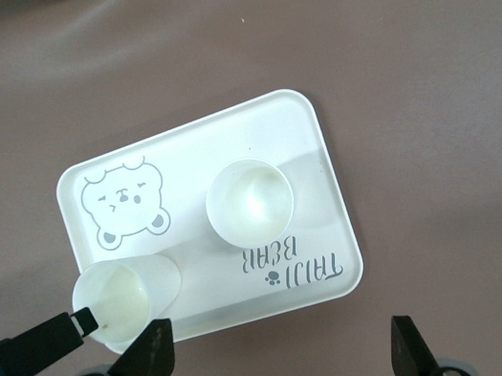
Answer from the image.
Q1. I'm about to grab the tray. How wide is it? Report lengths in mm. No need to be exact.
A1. It measures about 312 mm.

